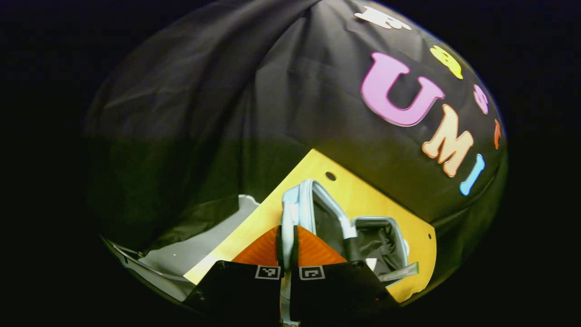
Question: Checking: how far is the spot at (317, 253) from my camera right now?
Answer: Approx. 8.9 cm

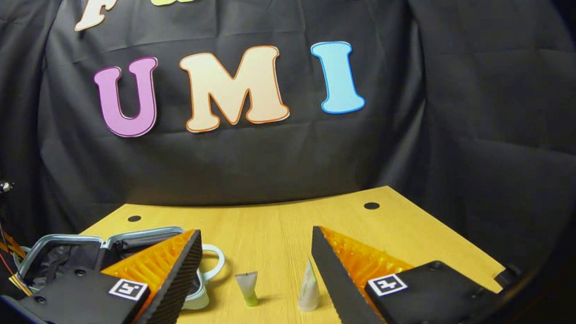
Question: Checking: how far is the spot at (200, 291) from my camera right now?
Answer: Approx. 33.5 cm

